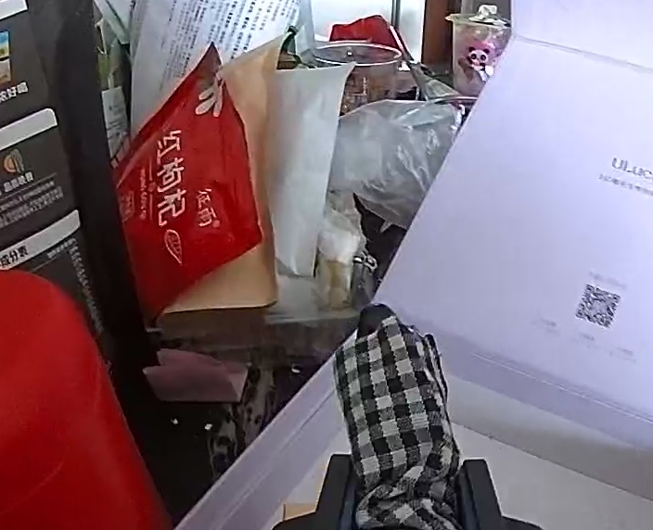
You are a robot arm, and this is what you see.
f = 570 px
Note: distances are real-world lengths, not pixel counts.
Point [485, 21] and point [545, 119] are 42.3 cm apart.
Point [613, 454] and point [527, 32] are 27.8 cm apart.
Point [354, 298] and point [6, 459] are 22.4 cm apart.
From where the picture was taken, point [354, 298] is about 32.7 cm away.
